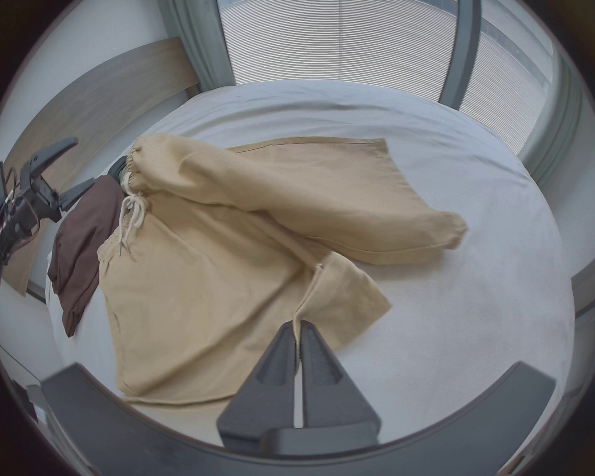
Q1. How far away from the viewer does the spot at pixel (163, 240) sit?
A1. 176 millimetres.

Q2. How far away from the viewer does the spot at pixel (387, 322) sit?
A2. 118 millimetres.

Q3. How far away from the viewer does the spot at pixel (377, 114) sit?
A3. 329 millimetres.

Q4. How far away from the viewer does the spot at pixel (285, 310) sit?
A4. 127 millimetres.

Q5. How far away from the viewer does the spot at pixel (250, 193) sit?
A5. 125 millimetres.

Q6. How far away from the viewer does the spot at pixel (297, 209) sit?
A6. 116 millimetres.

